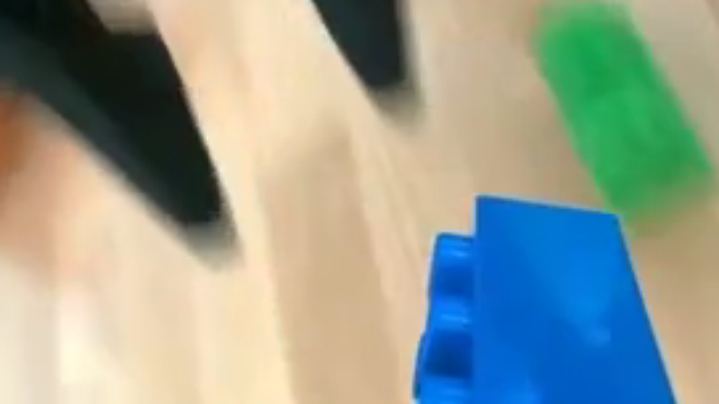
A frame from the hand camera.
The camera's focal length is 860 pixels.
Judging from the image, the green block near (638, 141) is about 6.8cm long.
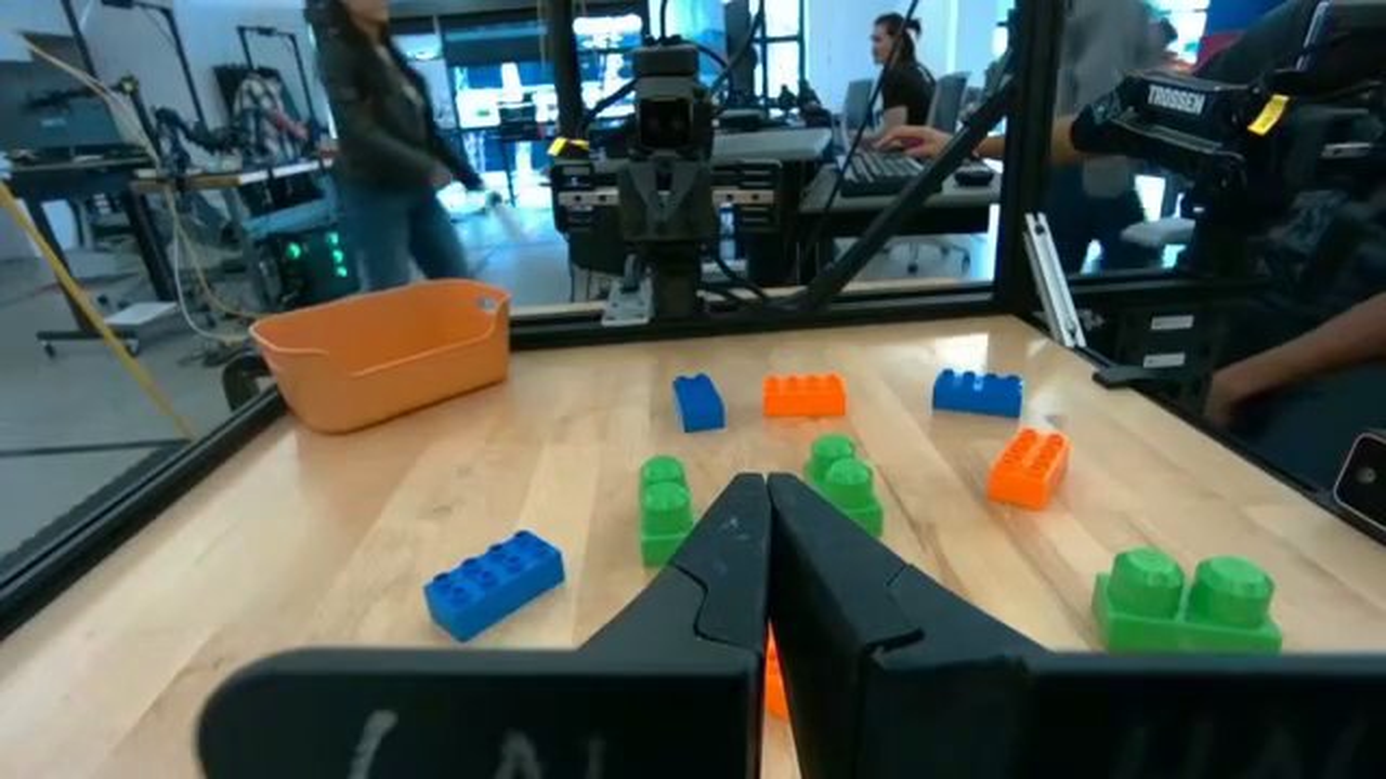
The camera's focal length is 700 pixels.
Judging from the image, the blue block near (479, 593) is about 6.6cm long.
